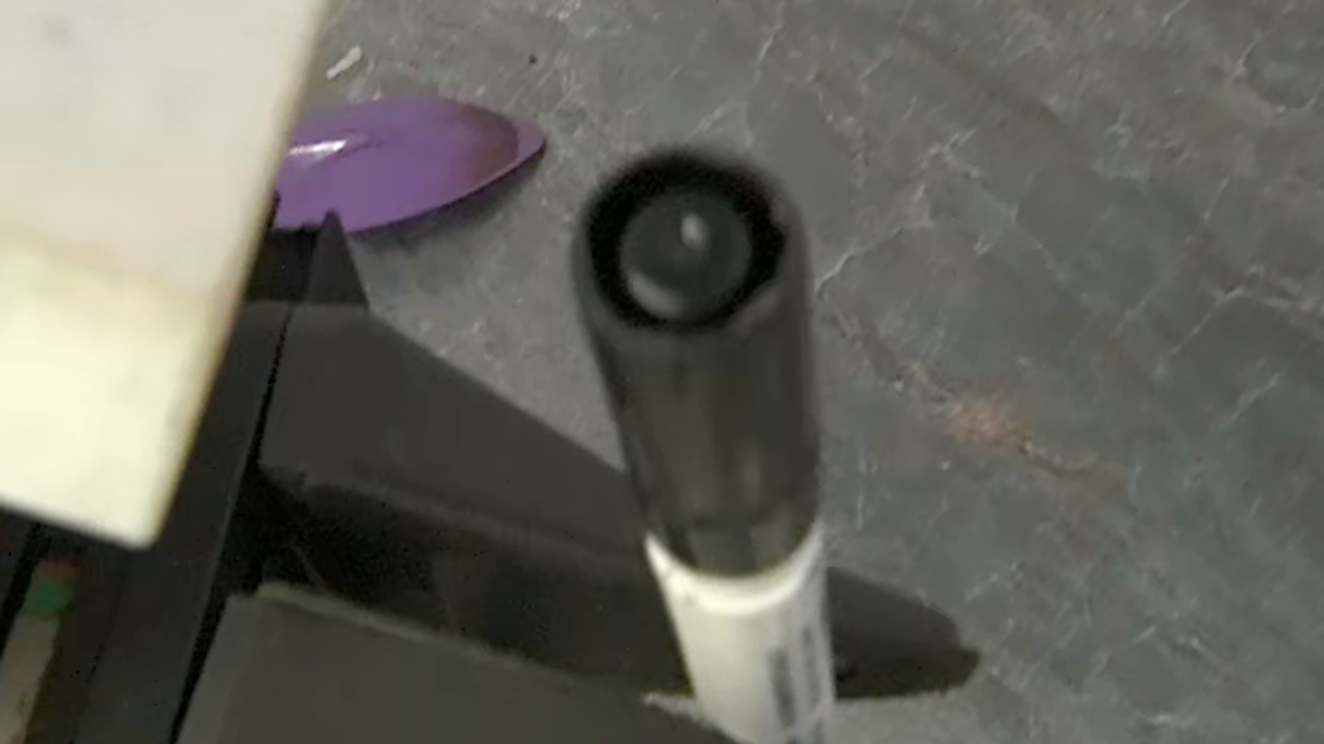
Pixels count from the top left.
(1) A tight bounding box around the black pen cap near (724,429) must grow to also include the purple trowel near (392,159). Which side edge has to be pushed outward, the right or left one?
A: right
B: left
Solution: B
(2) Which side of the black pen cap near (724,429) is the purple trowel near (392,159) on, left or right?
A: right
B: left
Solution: B
